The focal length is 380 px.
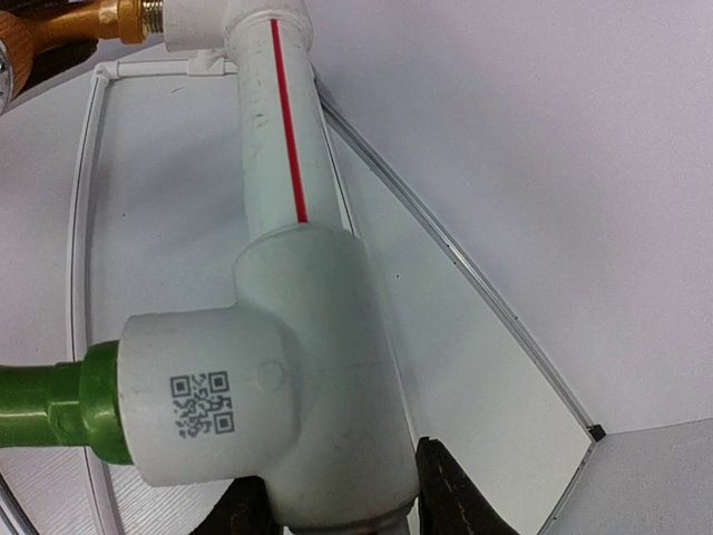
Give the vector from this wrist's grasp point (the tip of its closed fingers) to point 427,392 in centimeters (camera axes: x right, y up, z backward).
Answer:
(10.4, -11.8, -40.1)

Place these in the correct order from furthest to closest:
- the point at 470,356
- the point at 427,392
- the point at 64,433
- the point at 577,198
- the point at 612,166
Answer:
the point at 470,356
the point at 427,392
the point at 577,198
the point at 612,166
the point at 64,433

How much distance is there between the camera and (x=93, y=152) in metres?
0.476

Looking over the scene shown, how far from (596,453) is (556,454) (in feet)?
0.376

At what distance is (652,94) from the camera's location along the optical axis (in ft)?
0.957

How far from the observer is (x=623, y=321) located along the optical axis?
457 millimetres

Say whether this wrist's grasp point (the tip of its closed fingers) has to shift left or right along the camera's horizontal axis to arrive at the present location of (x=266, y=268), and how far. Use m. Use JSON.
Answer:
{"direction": "left", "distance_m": 0.020}

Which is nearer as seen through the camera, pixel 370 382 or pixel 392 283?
pixel 370 382

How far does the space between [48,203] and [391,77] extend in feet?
1.803

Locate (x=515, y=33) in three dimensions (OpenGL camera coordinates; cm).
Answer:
(20.0, 28.0, -37.1)

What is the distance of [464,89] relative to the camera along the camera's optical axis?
0.472 meters

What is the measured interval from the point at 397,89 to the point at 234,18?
49.1cm

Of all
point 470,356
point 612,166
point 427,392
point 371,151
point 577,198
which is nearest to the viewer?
point 612,166

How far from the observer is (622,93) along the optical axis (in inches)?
12.53

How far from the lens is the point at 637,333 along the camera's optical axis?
445 mm

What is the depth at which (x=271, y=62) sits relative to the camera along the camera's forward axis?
0.103m

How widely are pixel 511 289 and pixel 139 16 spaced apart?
614 mm

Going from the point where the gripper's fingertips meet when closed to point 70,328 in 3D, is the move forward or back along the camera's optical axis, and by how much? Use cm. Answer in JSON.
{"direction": "forward", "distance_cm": 28.8}

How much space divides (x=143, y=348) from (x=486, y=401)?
0.546m

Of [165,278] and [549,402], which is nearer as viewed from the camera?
[165,278]

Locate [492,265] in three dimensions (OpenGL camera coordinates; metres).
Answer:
(0.239, 0.004, -0.604)

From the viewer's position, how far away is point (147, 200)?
479mm

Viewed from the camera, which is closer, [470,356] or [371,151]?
[470,356]

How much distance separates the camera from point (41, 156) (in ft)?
1.463

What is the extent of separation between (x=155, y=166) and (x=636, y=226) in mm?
660

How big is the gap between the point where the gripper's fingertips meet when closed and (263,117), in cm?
9.6

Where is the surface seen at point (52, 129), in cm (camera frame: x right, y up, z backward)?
(-47.9, 22.4, -46.7)
